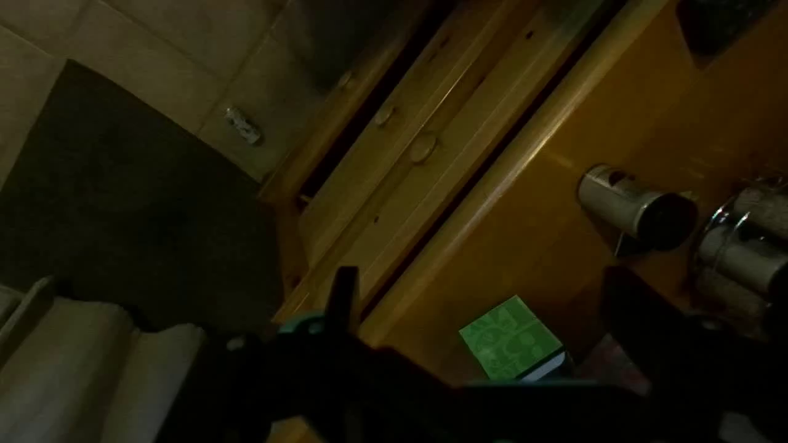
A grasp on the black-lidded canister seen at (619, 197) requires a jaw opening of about thirty-nine millimetres.
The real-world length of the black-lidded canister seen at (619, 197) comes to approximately one hundred millimetres.
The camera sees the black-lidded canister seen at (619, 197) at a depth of three hundred seventy-two millimetres.
